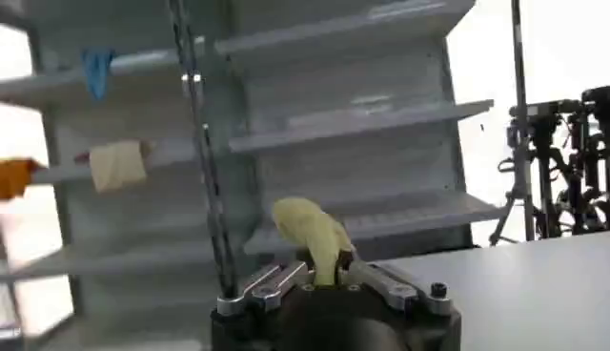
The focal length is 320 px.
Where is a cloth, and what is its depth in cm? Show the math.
Location: (115, 158)
Edge pixels: (92, 171), (142, 160)
Apparent span = sqrt((142 - 92)^2 + (171 - 160)^2) = 51 px
Real span: about 18.3 cm
Distance from the camera = focal length * real span / apparent span = 320 * 18.3 / 51 = 114.8 cm
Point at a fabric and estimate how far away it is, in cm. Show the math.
Location: (17, 170)
Edge pixels: (20, 159), (20, 196)
Apparent span = 196 - 159 = 37 px
Real span: about 13.0 cm
Distance from the camera = focal length * real span / apparent span = 320 * 13.0 / 37 = 112.4 cm
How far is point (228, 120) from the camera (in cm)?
117.1
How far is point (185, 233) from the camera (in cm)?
133.4
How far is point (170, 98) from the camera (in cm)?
144.5
